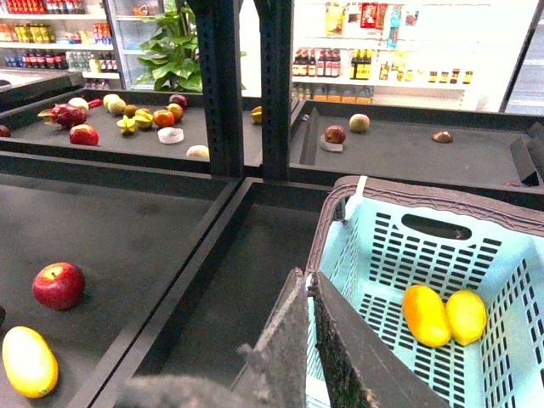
1. Would pulling the mango to the left bring it closer to the centre of the photo?
a) no
b) yes
b) yes
2. Suppose the picture is reflected across a vertical line. Would the mango then sit to the right or left of the red apple?
a) left
b) right
a) left
3. If this photo were printed as a transparency, would the red apple appear on the right or left when viewed face-down?
a) left
b) right
b) right
4. Treating the image as a 2D array with row 0 at the bottom, is the red apple in a higher-numbered row than the yellow fruit at pixel 30,361?
a) no
b) yes
b) yes
5. If this picture were projected onto a translucent screen, which side would the yellow fruit at pixel 30,361 be on for someone watching from behind it: left or right?
a) right
b) left
a) right
